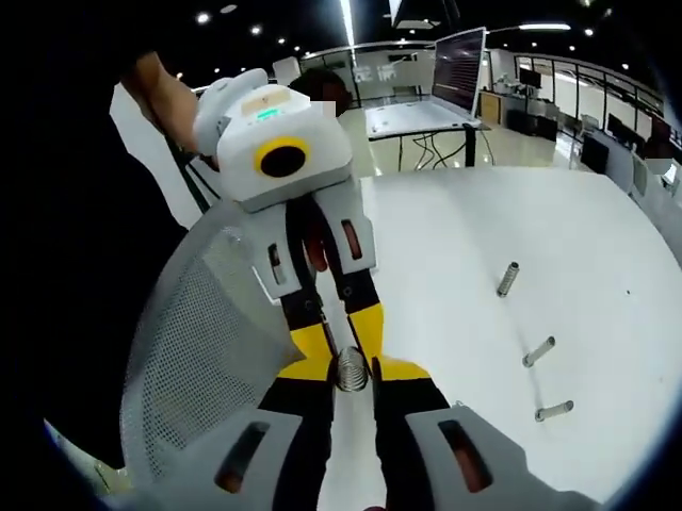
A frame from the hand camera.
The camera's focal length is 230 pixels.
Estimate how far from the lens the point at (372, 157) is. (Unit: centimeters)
Roughly 251 cm from the viewpoint.

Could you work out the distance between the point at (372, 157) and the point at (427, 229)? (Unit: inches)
roughly 96 in

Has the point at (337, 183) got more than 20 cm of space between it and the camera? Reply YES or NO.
NO

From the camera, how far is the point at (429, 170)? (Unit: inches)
Close to 22 in.

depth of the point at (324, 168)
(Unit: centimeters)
It's 12 cm away.

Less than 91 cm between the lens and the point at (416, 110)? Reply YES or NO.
YES

